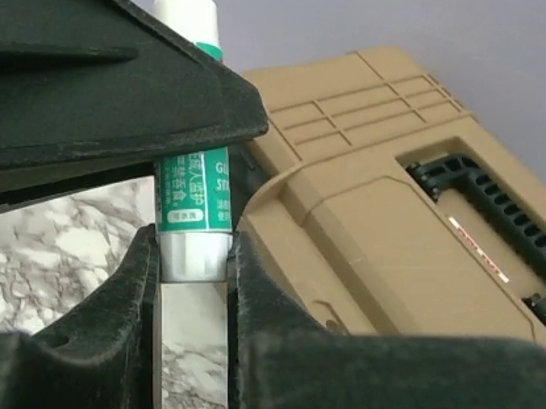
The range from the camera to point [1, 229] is 50.2 centimetres.
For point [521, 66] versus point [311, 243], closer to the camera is point [311, 243].
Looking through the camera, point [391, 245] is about 34.6 centimetres away.
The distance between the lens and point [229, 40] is 63.3 centimetres.
